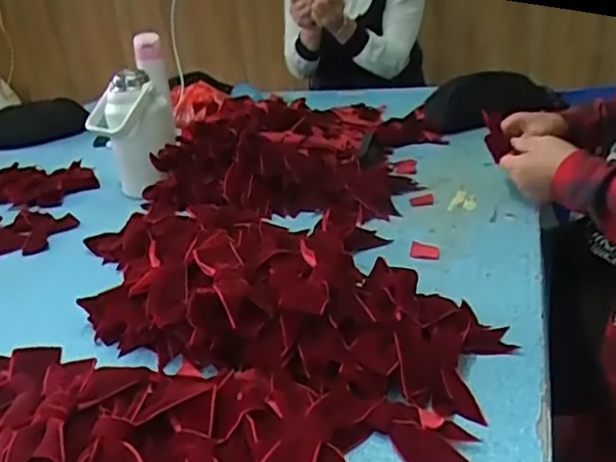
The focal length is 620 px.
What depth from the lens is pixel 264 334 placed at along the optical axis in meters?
0.53

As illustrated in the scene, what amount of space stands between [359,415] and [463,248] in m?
0.33

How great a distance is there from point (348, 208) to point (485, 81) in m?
0.41

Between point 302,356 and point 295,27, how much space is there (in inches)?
46.54

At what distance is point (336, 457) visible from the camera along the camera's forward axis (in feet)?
1.42

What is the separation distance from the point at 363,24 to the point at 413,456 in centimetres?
116.9

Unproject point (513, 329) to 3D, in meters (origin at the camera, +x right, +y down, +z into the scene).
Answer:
(0.191, 0.092, 0.580)

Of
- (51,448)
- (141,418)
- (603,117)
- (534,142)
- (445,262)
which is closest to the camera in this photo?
(51,448)

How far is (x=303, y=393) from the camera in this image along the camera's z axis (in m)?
0.51

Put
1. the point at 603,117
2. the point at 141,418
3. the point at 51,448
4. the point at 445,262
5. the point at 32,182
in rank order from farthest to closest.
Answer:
the point at 32,182
the point at 603,117
the point at 445,262
the point at 141,418
the point at 51,448

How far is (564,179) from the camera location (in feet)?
2.39

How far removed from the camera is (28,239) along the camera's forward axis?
2.921ft

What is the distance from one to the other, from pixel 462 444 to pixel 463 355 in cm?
10.6

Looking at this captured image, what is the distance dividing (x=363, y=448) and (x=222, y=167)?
1.894 feet

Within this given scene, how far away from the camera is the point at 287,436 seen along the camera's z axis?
447mm

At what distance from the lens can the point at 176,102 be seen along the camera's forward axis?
4.814 ft

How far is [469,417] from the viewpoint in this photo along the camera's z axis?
1.587 ft

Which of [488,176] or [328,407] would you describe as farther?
[488,176]

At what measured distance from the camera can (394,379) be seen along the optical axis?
0.51 metres

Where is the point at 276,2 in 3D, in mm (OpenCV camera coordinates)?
(-121, -883, 2411)

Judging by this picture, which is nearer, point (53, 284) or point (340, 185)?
point (53, 284)

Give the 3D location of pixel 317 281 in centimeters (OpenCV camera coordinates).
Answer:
(0.8, 4.6, 56.5)

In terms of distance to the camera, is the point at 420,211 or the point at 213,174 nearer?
the point at 420,211
